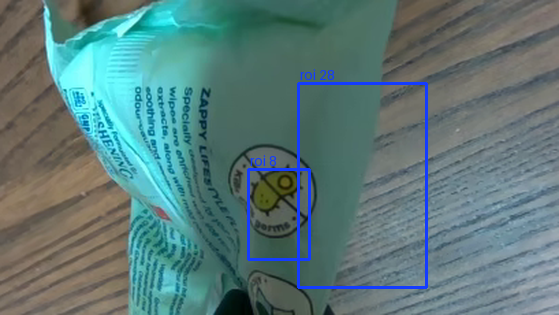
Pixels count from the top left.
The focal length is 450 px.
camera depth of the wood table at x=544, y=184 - 11.3 centimeters.
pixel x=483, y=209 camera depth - 11.8 centimeters.
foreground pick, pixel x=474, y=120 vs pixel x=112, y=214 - Pixel x=474, y=120.
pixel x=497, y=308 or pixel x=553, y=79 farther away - Pixel x=497, y=308.
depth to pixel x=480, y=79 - 10.4 centimeters.
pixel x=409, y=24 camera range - 10.1 centimeters.
